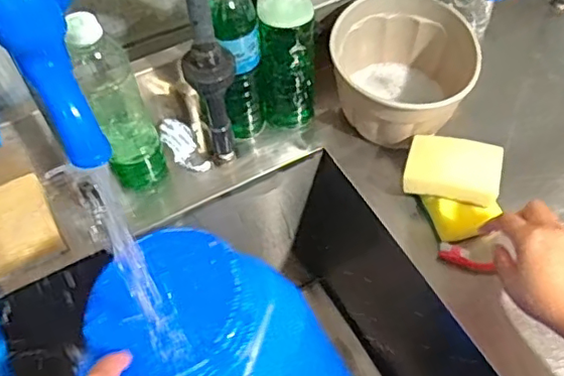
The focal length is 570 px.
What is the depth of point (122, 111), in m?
0.56
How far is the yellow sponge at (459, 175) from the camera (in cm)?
64.0
